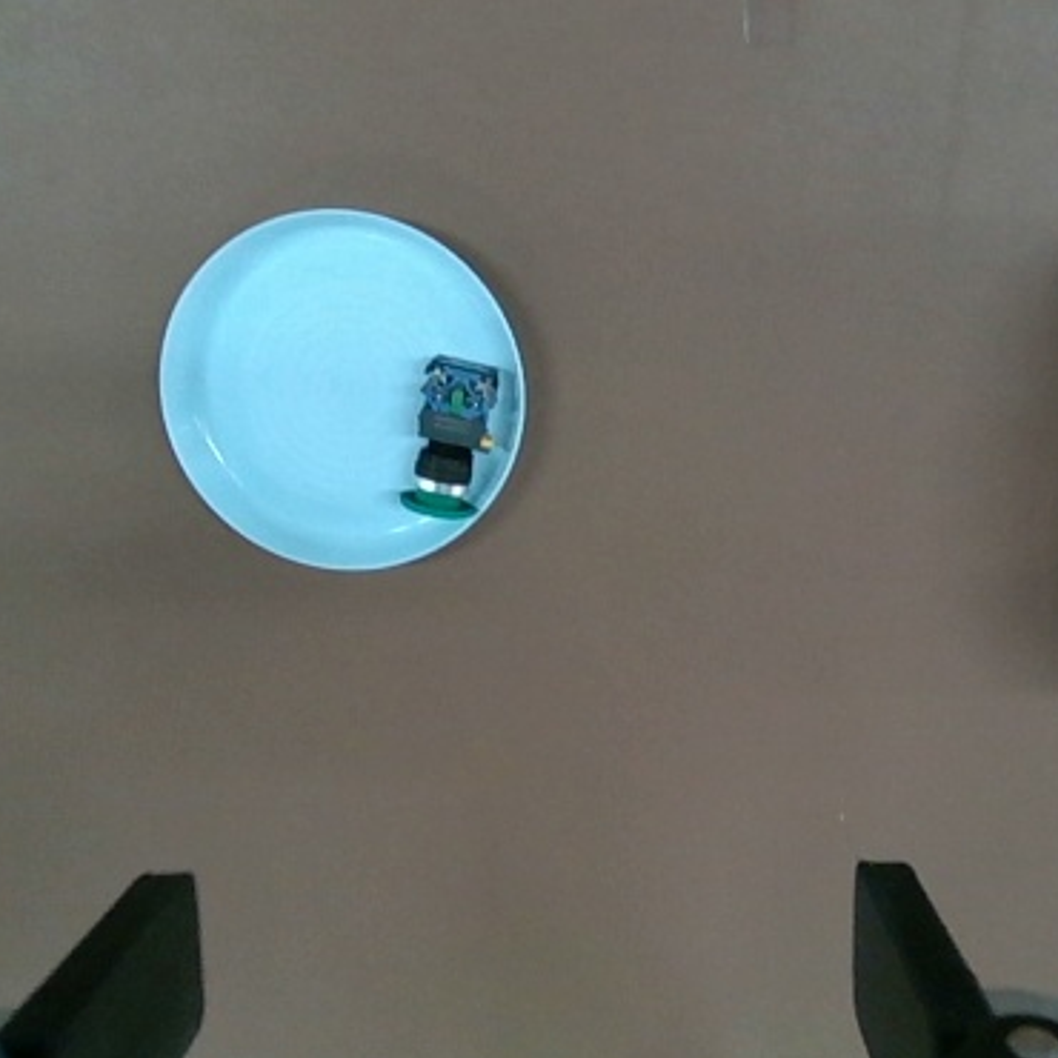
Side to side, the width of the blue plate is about 18.6 centimetres.
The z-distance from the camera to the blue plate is 57.4 centimetres.
